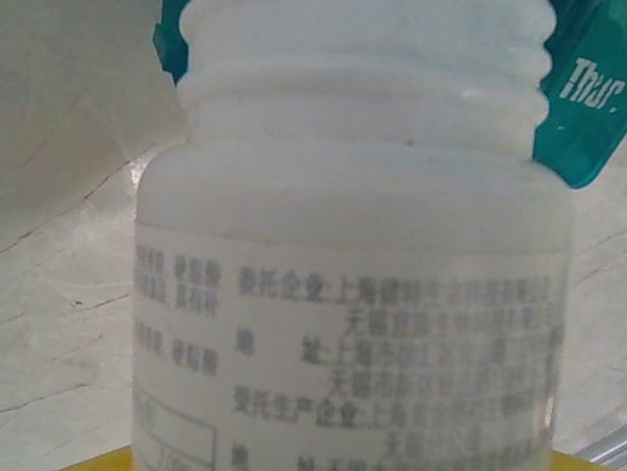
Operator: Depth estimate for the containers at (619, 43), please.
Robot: 9.2 centimetres
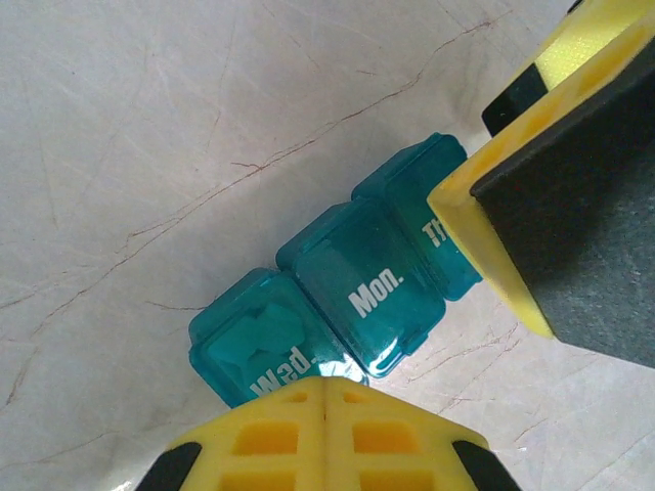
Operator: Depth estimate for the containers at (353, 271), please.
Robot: 9.6 centimetres
